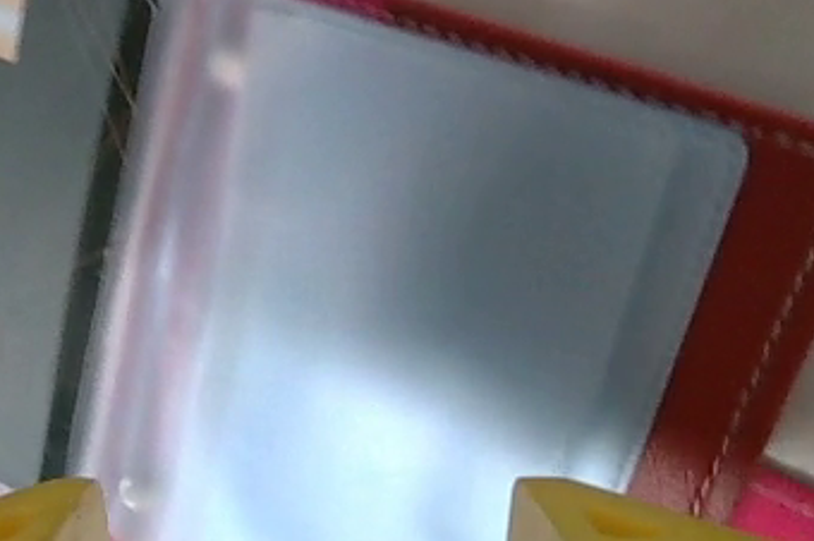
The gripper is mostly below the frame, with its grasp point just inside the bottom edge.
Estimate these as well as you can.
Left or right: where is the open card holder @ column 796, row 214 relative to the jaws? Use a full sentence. The open card holder @ column 796, row 214 is positioned to the gripper's right.
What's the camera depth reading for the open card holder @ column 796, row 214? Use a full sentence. The scene depth at the open card holder @ column 796, row 214 is 105 mm.
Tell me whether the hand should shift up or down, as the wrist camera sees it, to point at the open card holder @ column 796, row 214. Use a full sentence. In my own camera frame, to point at the open card holder @ column 796, row 214 I have to go up.
